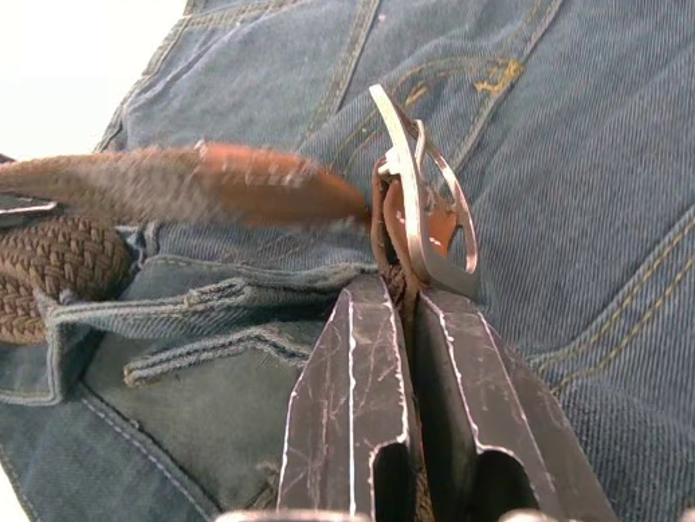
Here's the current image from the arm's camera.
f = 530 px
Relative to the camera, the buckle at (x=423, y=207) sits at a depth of 3.8 inches.
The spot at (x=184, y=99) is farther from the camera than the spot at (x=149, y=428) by 4.0 inches.
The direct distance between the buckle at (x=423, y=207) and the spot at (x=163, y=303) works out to 3.9 inches.
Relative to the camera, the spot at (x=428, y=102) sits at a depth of 7.6 inches.
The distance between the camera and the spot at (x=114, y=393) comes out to 7.6 inches.
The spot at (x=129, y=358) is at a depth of 7.7 inches.
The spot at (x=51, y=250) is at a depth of 7.5 inches.
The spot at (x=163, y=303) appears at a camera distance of 6.4 inches.
